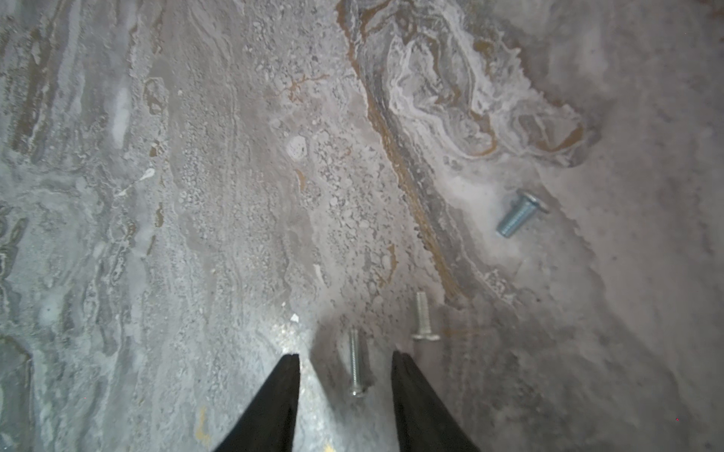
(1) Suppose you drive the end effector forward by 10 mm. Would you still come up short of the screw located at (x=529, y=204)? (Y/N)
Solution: Y
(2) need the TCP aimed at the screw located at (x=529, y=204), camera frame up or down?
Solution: up
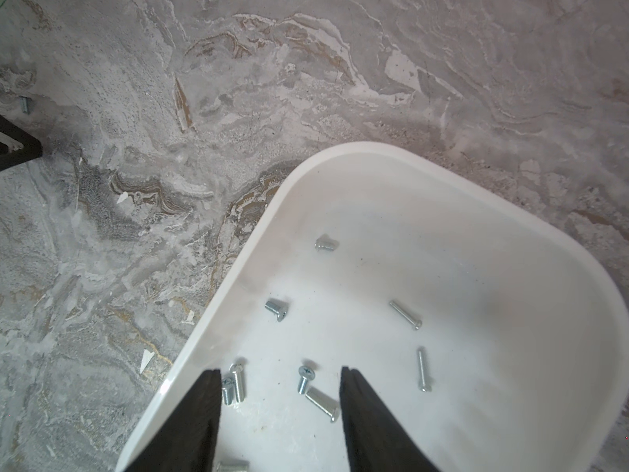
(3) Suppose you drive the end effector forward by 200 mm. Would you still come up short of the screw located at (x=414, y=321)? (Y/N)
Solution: N
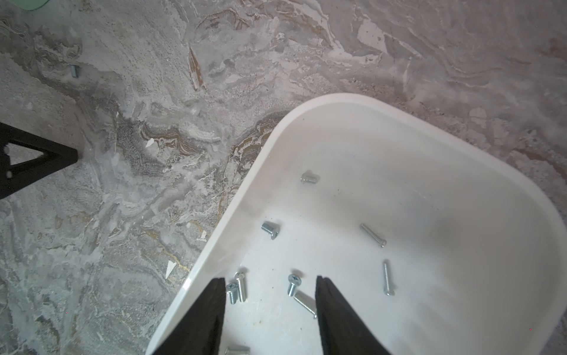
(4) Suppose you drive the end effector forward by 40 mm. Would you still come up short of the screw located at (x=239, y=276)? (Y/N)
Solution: Y
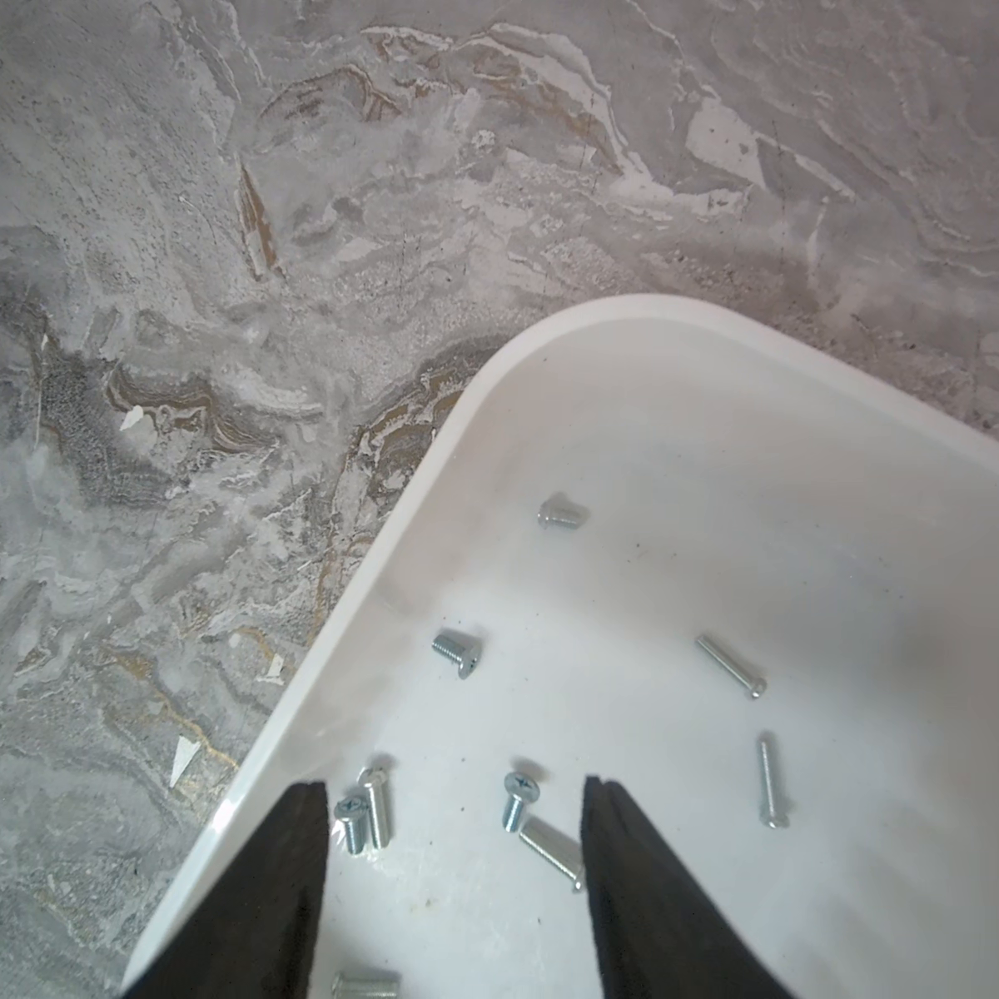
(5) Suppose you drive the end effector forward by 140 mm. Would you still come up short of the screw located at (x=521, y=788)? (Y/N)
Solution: N
